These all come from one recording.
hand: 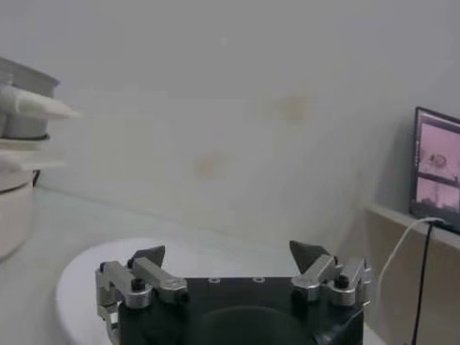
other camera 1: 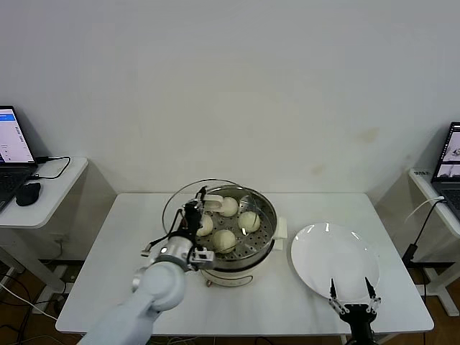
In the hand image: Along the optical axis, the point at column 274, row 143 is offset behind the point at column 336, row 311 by 22.2 inches.
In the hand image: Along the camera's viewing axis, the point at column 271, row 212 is 28.7 inches out.
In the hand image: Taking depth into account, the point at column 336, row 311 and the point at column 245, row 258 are 18.2 inches apart.
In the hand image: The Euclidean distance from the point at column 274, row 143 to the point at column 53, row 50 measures 19.8 inches.
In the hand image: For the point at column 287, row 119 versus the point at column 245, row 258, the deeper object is the point at column 287, row 119.
